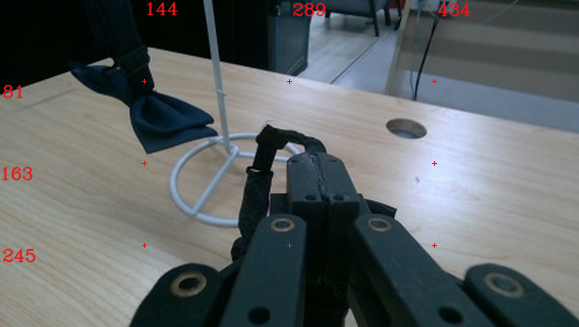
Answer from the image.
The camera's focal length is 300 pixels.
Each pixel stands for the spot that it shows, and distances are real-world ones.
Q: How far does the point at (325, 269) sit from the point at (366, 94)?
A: 40 centimetres
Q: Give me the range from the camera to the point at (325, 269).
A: 8 centimetres
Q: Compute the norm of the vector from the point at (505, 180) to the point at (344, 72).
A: 201 centimetres
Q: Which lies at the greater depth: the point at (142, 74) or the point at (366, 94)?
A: the point at (366, 94)
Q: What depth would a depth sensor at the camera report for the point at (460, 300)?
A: 5 centimetres
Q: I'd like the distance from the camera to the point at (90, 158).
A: 32 centimetres
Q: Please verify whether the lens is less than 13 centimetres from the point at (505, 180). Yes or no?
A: no
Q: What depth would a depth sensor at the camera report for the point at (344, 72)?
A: 218 centimetres
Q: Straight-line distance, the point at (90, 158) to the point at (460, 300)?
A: 36 centimetres
